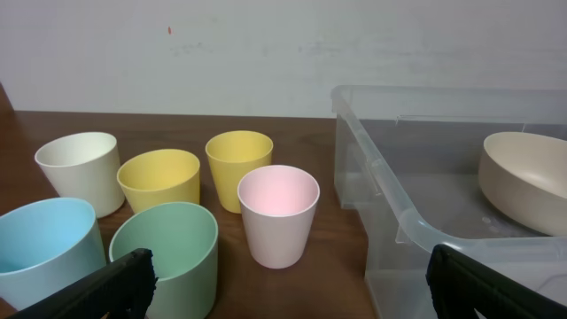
1. If the gripper visits the mint cup at <174, 229> and then comes home, is the homeward part of the trip rightward as seen from the wrist camera?
Yes.
2. Which half of the photo, left or right, would you crop off to get rid of the mint cup at <174, 229>?
Left.
